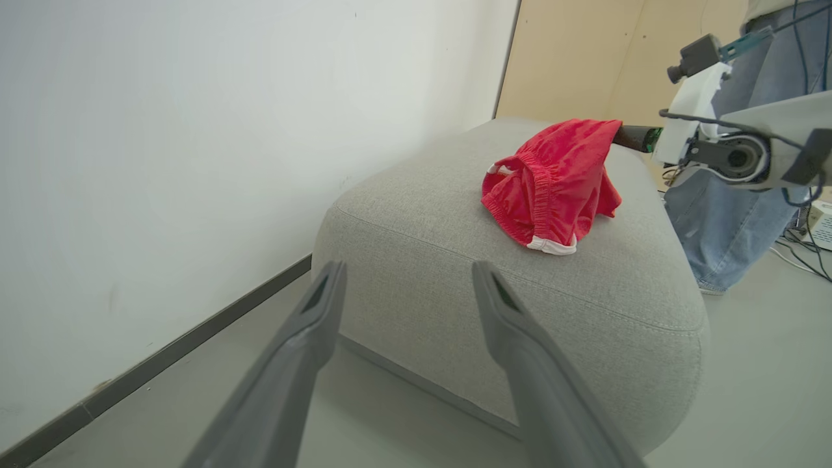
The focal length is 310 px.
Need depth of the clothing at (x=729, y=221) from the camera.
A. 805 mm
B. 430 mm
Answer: A. 805 mm
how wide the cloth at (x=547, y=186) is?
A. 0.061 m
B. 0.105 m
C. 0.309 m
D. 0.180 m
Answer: D. 0.180 m
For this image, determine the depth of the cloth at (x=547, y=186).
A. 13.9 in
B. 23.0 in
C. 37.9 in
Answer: A. 13.9 in
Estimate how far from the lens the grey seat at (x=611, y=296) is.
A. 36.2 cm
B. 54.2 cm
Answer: A. 36.2 cm
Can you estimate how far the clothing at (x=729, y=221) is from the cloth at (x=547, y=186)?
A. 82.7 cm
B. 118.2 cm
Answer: A. 82.7 cm
